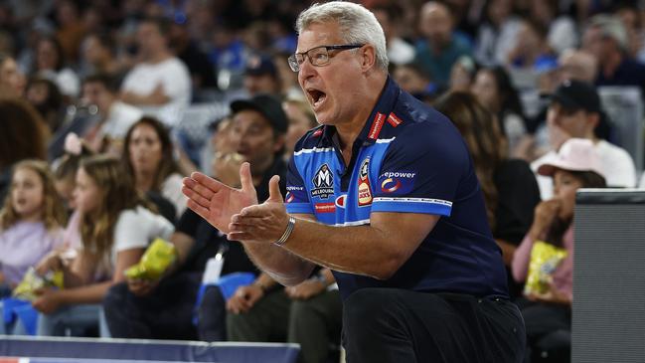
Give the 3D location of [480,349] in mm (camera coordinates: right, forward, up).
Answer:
(526, 7578, -560)

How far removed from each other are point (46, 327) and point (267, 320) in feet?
5.31

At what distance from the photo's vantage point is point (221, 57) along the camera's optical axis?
2694 cm

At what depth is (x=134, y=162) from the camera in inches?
576

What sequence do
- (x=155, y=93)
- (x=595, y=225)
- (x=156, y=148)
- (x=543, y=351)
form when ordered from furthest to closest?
(x=155, y=93), (x=156, y=148), (x=543, y=351), (x=595, y=225)

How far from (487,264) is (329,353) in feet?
13.0

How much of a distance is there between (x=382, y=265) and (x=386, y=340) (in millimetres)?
267

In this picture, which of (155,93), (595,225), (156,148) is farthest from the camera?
(155,93)

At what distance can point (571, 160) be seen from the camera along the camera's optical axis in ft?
36.7

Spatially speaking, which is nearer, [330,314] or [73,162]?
[330,314]

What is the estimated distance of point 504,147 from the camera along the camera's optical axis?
11820 mm

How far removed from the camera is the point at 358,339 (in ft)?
23.4

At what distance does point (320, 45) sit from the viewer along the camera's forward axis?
304 inches

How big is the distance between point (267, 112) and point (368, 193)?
16.2 feet

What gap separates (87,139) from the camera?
18656 millimetres

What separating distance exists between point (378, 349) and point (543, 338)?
12.2ft

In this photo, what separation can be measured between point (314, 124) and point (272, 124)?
4.95 feet

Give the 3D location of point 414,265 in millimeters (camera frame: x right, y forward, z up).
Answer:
(312, 7680, -282)

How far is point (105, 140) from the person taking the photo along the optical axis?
1661cm

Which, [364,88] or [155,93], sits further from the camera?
[155,93]

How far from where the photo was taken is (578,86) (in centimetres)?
1313

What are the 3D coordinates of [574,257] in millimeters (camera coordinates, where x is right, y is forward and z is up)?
(865, 7797, -259)

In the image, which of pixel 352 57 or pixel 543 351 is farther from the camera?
pixel 543 351
